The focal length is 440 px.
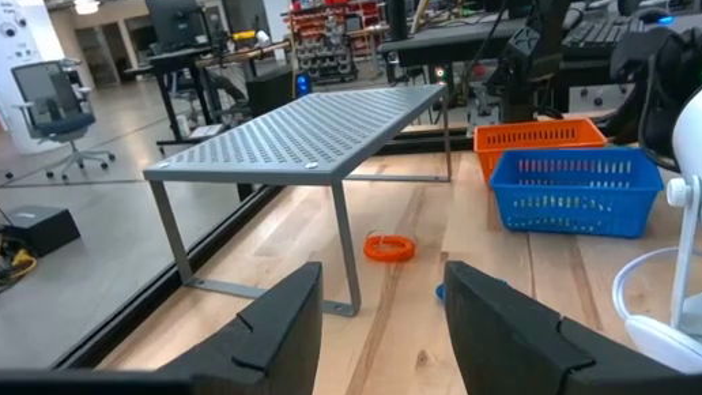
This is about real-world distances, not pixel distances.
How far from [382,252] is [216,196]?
9.468 ft

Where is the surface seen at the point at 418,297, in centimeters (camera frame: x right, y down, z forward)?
(6.0, 9.0, 39.5)

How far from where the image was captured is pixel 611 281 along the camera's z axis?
0.372m

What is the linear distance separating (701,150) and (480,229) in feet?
0.781

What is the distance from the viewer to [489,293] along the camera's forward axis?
0.280 feet

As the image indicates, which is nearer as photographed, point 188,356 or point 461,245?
point 188,356

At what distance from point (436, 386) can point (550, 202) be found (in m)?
0.226

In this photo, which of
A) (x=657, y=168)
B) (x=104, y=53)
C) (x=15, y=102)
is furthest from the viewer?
(x=104, y=53)

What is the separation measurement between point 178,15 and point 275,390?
4299mm

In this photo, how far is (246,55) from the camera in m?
4.033

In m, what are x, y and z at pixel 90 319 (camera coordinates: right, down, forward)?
(-1.185, 0.553, 1.967)

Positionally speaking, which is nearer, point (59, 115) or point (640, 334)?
point (640, 334)

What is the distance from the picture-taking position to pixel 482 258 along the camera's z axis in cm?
43.7

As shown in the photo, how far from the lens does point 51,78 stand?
3.693 metres

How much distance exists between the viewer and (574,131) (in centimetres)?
61.4

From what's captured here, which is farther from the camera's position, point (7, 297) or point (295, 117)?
point (7, 297)

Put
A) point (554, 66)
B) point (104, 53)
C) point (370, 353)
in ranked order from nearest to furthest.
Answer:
point (370, 353), point (554, 66), point (104, 53)

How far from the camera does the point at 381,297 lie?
40.4 cm

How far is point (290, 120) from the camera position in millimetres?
529

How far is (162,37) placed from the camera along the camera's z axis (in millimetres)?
3718

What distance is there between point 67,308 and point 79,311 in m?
0.085

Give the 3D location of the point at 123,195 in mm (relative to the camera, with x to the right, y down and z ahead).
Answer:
(-1856, -17, 3543)

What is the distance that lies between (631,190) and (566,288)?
110 mm
